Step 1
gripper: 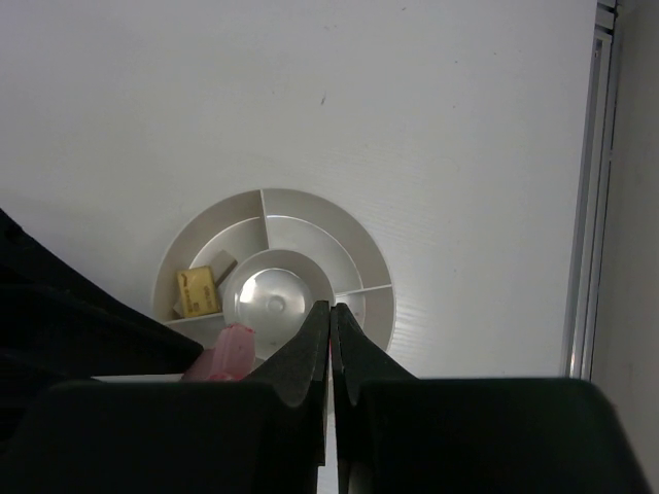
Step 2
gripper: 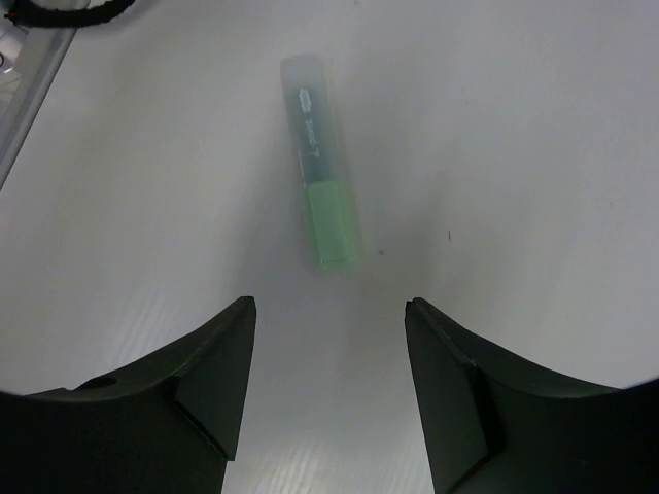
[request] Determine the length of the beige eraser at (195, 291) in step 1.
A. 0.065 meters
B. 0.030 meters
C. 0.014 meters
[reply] B
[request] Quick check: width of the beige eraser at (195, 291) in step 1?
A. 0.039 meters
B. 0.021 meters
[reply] B
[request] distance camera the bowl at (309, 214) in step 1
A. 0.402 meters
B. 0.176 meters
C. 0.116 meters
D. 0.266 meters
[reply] D
